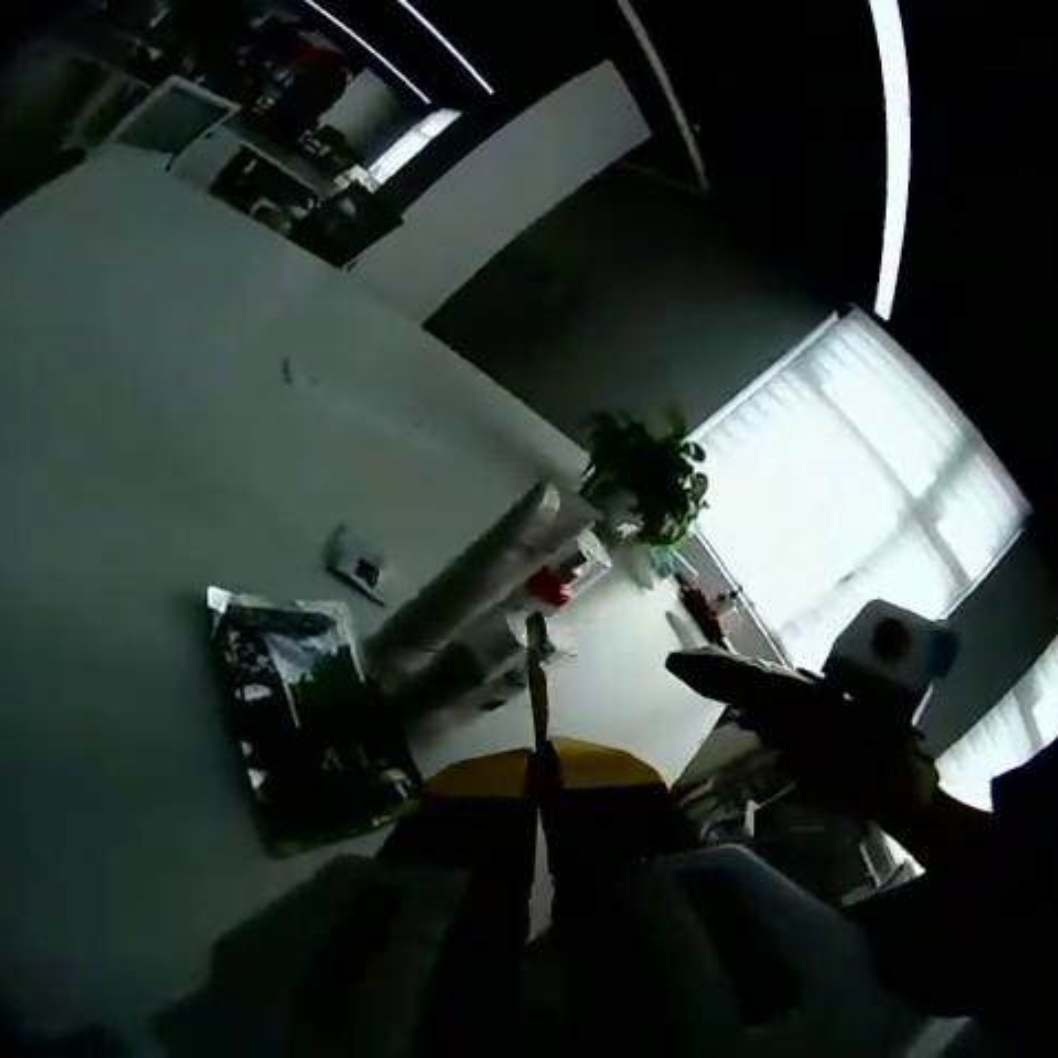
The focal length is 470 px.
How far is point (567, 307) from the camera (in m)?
3.120
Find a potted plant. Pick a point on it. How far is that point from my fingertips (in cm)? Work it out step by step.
Where the fingertips would meet: pixel (524, 709), depth ~ 12.4 cm
Potted plant: pixel (644, 483), depth ~ 110.7 cm
Forward = object depth - fingertip depth = 110.7 - 12.4 = 98.3 cm
Right of the fingertips ~ 27.3 cm
Down from the fingertips ~ -16.3 cm
Straight-line distance = sqrt(forward**2 + right**2 + down**2) = sqrt(98.3**2 + 27.3**2 + (-16.3)**2) = 103.3 cm
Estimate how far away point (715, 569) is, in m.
2.393
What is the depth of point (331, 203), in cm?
169.9
